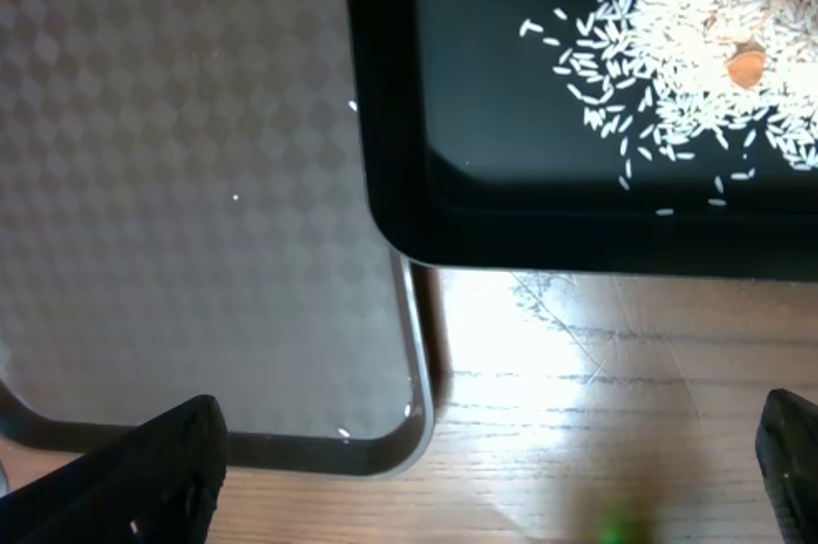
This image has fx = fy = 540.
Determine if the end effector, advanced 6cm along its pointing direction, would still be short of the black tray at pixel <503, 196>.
yes
